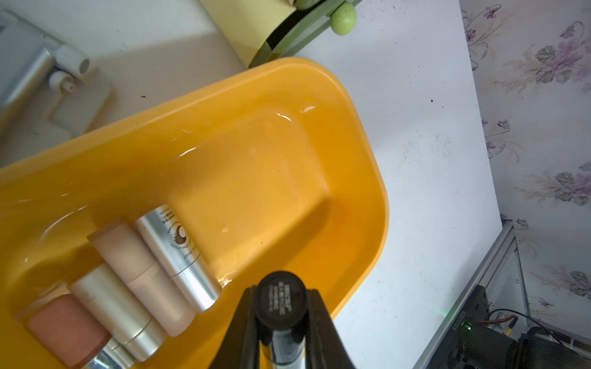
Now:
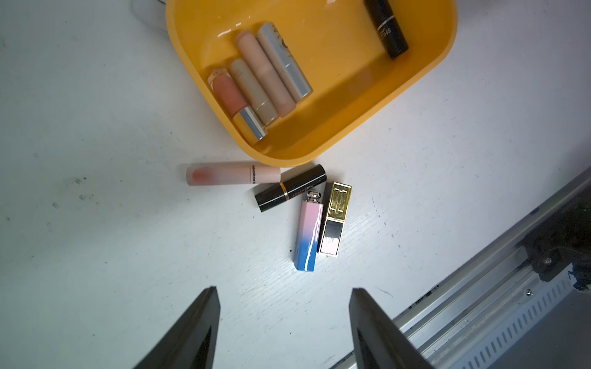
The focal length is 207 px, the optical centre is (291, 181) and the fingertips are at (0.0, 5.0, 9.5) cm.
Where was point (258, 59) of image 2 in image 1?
[133, 265]
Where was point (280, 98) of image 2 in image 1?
[172, 313]
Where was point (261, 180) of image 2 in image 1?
out of view
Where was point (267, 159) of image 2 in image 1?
out of view
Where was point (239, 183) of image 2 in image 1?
out of view
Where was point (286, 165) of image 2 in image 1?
out of view
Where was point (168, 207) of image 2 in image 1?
out of view
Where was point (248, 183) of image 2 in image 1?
out of view
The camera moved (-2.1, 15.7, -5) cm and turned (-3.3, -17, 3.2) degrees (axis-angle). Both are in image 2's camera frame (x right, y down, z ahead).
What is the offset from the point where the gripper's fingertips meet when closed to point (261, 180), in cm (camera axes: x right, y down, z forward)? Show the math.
Same point in image 1: out of view, so can't triangulate
Estimated depth ≈ 21.3 cm
Right of the camera = (x - centre x) × depth / focal length = (261 - 291) × 21.3 / 207 = -3.1 cm
Down from the camera = (y - centre y) × depth / focal length = (180 - 181) × 21.3 / 207 = -0.1 cm
Offset = (right, down, depth) - fingertips = (-3.1, -0.1, 21.3) - (0.0, 5.0, 9.5) = (-3.1, -5.1, 11.8) cm
Is that point where the fingertips would close? no
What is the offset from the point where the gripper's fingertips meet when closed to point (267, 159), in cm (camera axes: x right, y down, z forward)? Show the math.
Same point in image 1: out of view, so can't triangulate
Estimated depth ≈ 16.3 cm
Right of the camera = (x - centre x) × depth / focal length = (267 - 291) × 16.3 / 207 = -1.9 cm
Down from the camera = (y - centre y) × depth / focal length = (159 - 181) × 16.3 / 207 = -1.7 cm
Offset = (right, down, depth) - fingertips = (-1.9, -1.7, 16.3) - (0.0, 5.0, 9.5) = (-1.9, -6.7, 6.8) cm
Is that point where the fingertips would close? no
